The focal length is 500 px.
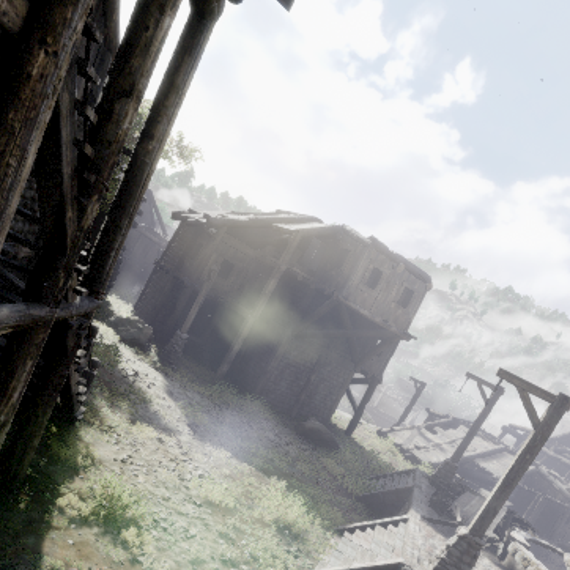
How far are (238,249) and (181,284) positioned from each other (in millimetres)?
3859

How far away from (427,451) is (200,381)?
1687cm

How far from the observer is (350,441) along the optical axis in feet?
91.9

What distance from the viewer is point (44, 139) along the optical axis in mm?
4805

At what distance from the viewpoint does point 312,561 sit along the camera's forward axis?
11.6 metres

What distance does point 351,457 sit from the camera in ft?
74.7

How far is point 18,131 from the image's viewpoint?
12.5 ft

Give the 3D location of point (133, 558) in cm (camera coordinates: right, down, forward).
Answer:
(-272, 489, 816)

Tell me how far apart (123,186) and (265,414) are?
53.5 ft

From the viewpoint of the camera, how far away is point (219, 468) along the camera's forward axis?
46.8 feet

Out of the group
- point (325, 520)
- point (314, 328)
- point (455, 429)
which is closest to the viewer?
point (325, 520)

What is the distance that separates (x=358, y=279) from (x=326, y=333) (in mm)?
3241

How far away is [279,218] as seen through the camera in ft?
87.1

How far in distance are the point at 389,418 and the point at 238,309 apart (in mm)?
39007

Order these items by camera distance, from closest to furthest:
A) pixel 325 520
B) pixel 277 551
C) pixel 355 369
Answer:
1. pixel 277 551
2. pixel 325 520
3. pixel 355 369

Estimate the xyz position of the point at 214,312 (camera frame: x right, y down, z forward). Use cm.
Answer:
(-404, 171, 2855)

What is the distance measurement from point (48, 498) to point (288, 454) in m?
12.5

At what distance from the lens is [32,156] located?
13.4 feet

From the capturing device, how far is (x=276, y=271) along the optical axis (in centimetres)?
2440

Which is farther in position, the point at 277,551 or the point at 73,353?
the point at 277,551

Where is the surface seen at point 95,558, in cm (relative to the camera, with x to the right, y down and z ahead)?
(-321, 461, 764)

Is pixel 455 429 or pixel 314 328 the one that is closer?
pixel 314 328

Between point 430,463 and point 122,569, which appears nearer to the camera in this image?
point 122,569
